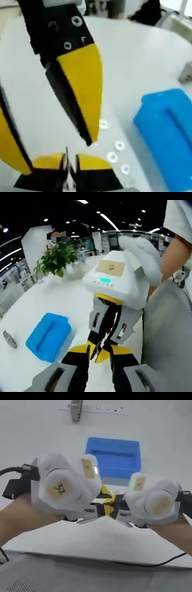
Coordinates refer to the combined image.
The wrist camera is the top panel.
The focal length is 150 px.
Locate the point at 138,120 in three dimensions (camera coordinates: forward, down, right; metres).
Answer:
(0.233, 0.041, 0.071)

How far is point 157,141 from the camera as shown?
195mm

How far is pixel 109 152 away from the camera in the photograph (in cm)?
20.1

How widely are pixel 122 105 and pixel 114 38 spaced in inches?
12.87

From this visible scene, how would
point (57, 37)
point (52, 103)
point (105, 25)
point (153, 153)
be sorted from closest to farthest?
1. point (57, 37)
2. point (153, 153)
3. point (52, 103)
4. point (105, 25)

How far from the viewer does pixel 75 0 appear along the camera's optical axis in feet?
0.196

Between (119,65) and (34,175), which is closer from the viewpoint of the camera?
(34,175)

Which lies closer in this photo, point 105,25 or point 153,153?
point 153,153

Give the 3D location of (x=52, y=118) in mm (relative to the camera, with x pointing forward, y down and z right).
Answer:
(217, 36, -66)

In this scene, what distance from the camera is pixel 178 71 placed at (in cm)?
44.9

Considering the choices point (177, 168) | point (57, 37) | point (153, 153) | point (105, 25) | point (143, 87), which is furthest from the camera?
point (105, 25)

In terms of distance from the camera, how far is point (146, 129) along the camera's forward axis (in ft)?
0.709

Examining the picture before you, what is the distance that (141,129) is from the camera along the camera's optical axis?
0.745ft

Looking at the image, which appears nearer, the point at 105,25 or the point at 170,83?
the point at 170,83

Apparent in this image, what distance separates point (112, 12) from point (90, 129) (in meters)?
2.511

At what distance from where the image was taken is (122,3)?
2.079 metres

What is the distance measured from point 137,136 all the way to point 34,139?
0.159 m

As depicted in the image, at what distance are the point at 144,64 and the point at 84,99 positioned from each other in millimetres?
387

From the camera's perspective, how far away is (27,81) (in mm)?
256

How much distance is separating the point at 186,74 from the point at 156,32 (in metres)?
0.489

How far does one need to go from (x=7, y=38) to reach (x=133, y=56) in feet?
1.289

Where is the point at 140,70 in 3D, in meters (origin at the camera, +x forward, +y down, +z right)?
(0.384, -0.068, 0.124)

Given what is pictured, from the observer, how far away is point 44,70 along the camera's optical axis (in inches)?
11.38
